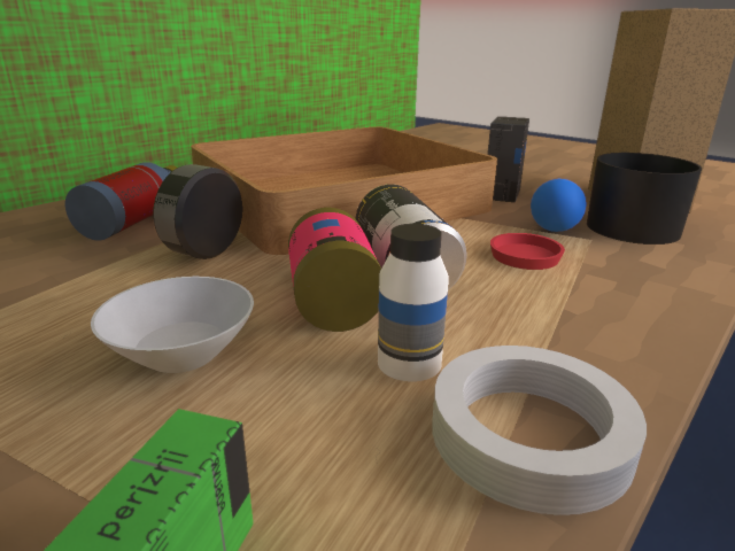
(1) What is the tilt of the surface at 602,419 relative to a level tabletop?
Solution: 90 deg.
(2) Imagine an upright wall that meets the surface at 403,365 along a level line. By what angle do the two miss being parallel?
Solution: 1 deg.
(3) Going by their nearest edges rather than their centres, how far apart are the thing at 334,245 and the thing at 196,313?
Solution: 2.8 centimetres.
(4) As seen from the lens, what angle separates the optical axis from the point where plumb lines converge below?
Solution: 65 deg.
